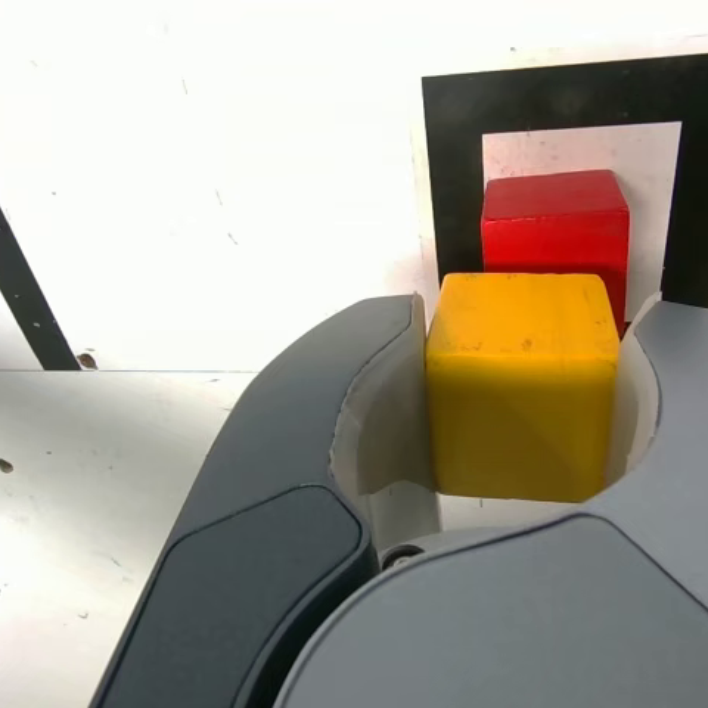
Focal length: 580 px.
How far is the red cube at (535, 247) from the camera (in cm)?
15.3
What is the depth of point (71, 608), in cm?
37.9
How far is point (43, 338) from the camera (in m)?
0.256
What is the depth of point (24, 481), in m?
0.313
